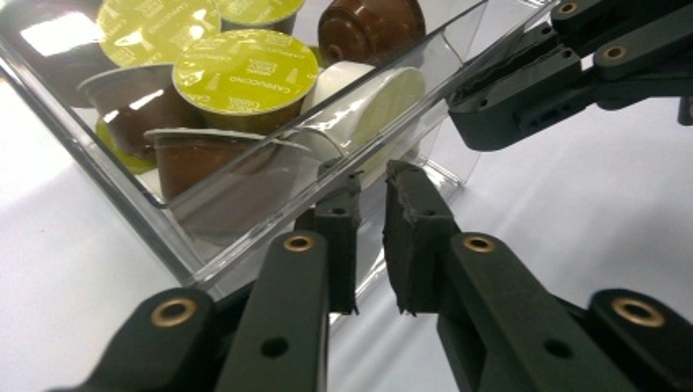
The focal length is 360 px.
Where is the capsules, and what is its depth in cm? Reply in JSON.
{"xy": [245, 72], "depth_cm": 12.4}
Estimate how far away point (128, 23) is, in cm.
15.1
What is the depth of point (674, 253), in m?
0.196
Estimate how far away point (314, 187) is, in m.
0.092
